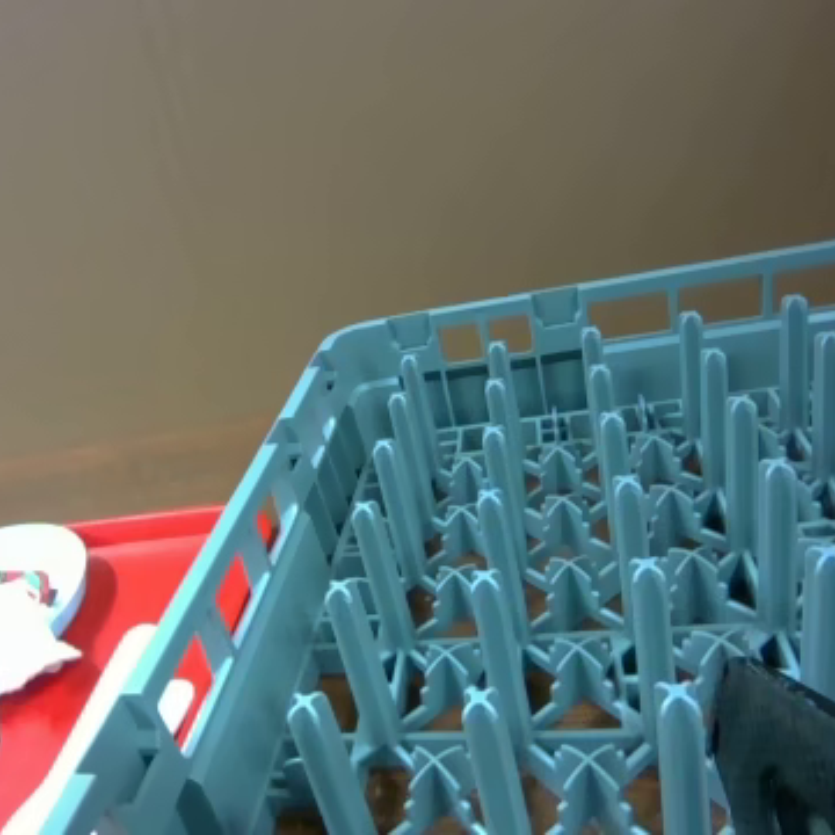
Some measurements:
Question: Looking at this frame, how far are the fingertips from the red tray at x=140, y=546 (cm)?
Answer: ~44.3 centimeters

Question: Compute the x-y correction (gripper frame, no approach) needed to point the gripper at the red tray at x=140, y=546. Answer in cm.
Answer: left: 14.6 centimeters, down: 22.1 centimeters

